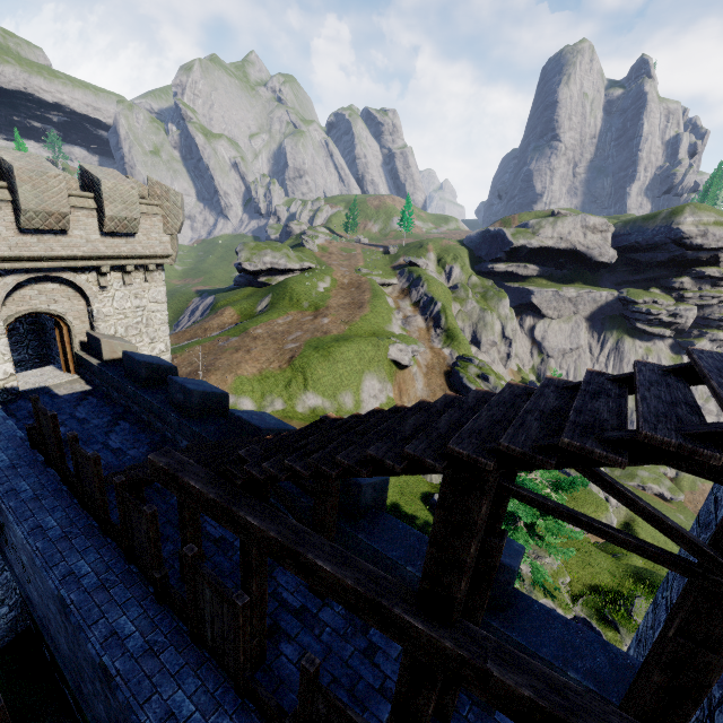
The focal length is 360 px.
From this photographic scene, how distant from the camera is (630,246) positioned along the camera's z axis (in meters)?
67.7

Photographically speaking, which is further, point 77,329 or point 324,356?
point 324,356

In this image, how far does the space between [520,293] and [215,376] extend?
2292 inches

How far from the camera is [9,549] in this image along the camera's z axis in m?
8.02

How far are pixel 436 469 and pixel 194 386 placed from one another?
967 centimetres

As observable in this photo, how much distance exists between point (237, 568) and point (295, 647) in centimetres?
200

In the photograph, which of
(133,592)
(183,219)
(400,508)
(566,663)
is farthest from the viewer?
(400,508)

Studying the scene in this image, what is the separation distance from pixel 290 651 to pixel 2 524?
6.81 m

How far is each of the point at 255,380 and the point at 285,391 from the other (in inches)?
126

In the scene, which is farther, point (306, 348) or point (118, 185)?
point (306, 348)

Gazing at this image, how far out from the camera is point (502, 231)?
230 ft

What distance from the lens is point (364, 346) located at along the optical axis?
41406mm

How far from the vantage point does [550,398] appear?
10.5ft

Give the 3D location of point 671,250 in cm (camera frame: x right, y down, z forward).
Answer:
(5450, -1956, 6353)

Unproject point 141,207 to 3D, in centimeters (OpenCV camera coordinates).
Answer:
(-908, -638, 1495)

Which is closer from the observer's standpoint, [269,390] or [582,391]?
[582,391]

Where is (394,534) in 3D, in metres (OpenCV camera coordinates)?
(0.68, 3.53, 7.36)

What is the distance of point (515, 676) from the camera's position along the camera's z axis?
2.79 m

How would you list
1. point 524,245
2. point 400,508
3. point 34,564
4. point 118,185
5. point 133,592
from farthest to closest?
point 524,245 → point 400,508 → point 118,185 → point 34,564 → point 133,592

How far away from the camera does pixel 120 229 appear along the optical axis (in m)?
14.1

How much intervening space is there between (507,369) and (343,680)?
61981 millimetres

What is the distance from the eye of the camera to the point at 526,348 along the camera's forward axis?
6944 centimetres

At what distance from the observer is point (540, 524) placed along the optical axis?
17.2 meters
